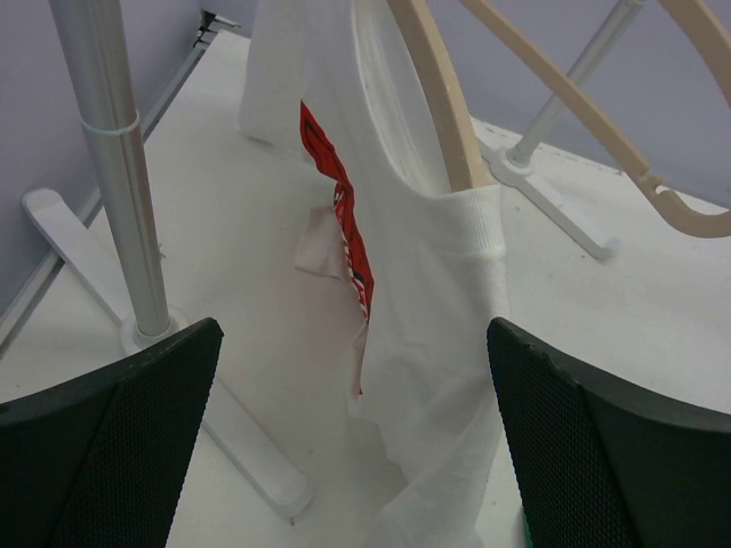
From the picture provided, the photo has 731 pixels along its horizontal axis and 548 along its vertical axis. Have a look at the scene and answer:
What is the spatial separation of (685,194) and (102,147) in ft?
2.886

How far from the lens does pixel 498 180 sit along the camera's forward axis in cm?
63.0

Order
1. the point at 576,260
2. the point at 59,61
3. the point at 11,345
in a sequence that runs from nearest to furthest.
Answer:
the point at 11,345 < the point at 59,61 < the point at 576,260

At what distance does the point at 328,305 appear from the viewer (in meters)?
0.459

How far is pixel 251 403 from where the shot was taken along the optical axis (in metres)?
0.391

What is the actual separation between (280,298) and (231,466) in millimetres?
162

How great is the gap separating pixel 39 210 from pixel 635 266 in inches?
28.01

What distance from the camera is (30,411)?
77 mm

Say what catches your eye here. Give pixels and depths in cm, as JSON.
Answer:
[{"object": "white translucent garment", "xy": [422, 285], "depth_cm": 19.2}]

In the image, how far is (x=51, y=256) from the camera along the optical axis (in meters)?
0.430

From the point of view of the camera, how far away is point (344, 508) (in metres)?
0.369

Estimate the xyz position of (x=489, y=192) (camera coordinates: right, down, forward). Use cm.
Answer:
(4.1, -3.0, 15.8)

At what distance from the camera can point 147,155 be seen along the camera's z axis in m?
0.497

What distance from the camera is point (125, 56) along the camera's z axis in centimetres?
16.6

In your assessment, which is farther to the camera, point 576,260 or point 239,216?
point 576,260

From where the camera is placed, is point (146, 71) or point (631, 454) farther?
point (146, 71)

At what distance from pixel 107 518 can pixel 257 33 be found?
460mm

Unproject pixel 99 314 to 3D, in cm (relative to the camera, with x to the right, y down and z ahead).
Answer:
(-24.5, 3.3, 39.7)
